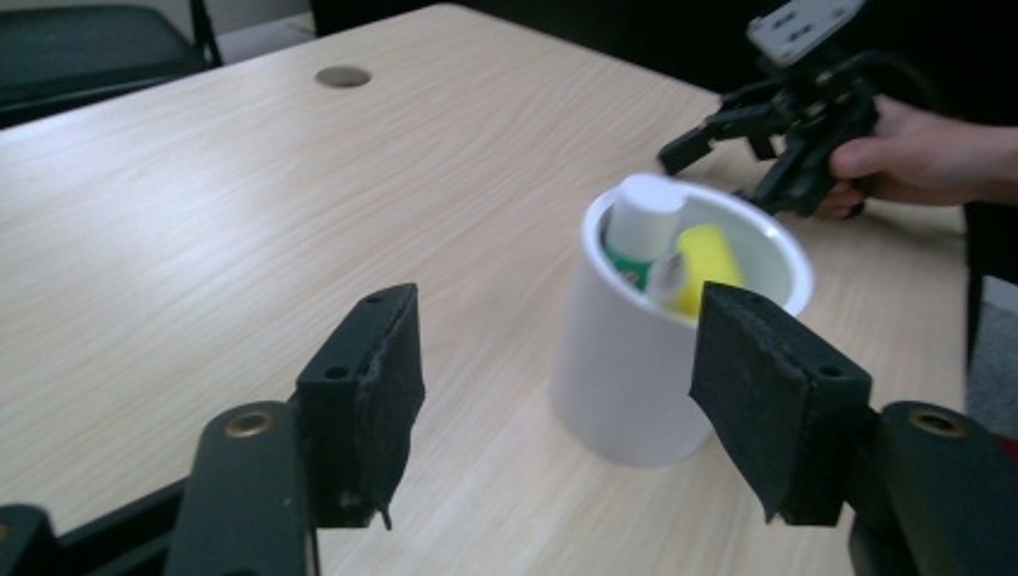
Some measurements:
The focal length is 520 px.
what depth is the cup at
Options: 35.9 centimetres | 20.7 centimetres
20.7 centimetres
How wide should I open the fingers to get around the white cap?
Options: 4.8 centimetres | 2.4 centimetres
2.4 centimetres
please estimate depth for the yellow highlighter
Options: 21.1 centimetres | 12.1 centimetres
21.1 centimetres
